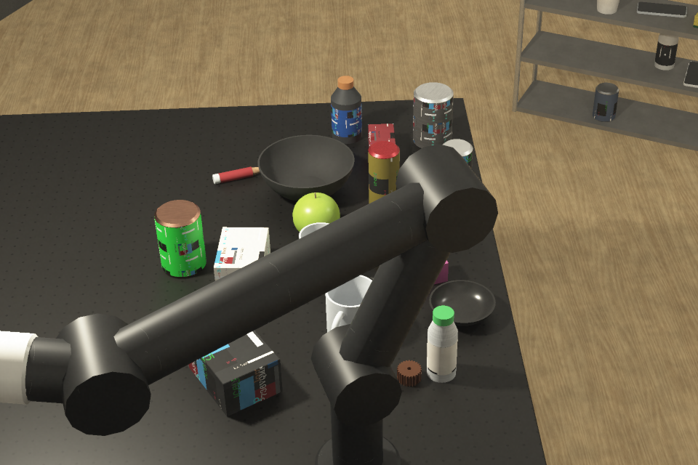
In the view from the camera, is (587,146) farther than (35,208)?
Yes

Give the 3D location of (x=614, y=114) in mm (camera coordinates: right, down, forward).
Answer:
(862, -384, 3754)

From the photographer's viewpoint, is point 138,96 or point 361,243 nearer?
point 361,243

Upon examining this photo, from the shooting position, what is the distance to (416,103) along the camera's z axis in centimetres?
214.0

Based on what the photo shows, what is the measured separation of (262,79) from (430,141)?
6.535ft

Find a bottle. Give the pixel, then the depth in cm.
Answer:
(442, 346), 164.2 cm

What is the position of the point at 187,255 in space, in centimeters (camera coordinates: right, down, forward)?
(-26.0, 3.7, 186.4)

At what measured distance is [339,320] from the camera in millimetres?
1701

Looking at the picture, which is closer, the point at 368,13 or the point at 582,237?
the point at 582,237

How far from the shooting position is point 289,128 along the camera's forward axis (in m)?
2.26

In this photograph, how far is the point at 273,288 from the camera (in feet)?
4.01

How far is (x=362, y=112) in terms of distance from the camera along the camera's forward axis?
230.1cm

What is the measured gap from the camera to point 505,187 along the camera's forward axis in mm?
3508

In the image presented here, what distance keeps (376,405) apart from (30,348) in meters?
0.43

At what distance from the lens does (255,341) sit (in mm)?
1669

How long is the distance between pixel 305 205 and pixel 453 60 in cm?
233.8

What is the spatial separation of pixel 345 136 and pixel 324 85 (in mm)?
1861

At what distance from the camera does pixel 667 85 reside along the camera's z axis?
11.719 feet
